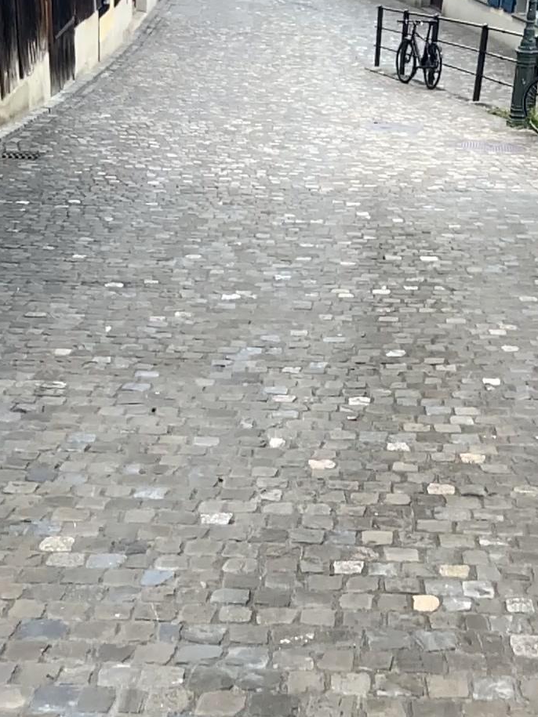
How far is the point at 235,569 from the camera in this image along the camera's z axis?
3.28 m

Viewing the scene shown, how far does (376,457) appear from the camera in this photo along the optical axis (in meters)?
4.09

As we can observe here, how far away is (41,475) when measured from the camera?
3.92 m

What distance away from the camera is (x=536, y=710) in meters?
2.59

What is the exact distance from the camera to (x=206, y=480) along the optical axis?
3883mm

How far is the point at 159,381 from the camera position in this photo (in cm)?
489

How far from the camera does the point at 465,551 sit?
11.1 ft

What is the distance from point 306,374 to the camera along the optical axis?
4.99 m

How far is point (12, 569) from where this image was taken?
3249mm

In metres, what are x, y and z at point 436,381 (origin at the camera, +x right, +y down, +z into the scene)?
(0.66, 0.09, 4.94)
